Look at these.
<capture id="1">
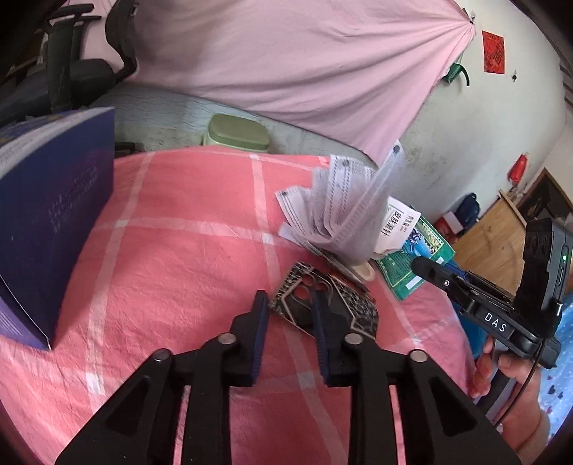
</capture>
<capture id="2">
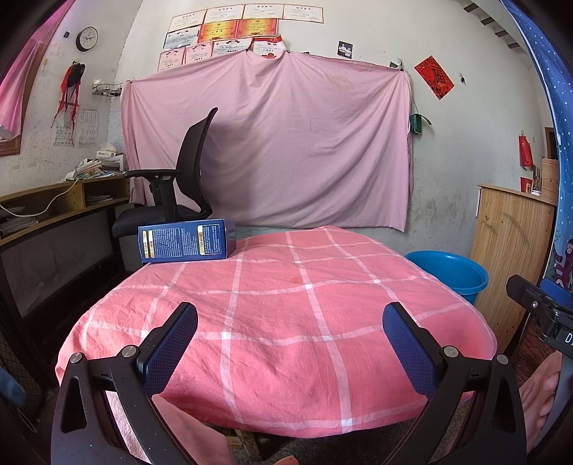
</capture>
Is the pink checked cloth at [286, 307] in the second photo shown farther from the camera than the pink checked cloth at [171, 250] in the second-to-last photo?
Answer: yes
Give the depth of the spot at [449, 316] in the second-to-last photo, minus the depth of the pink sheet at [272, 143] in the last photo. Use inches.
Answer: -39.2 inches
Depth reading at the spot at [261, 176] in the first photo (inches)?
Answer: 7.6 inches
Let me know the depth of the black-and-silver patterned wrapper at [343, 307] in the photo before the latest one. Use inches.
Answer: 5.3 inches
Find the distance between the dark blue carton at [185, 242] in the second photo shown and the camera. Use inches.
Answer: 15.0 inches
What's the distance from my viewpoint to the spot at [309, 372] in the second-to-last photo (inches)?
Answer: 4.0 inches
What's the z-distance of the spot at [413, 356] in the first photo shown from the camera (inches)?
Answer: 2.5 inches
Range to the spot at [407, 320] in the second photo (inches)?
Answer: 3.3 inches
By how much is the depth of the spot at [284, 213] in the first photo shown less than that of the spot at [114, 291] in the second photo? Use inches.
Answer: 3.7 inches
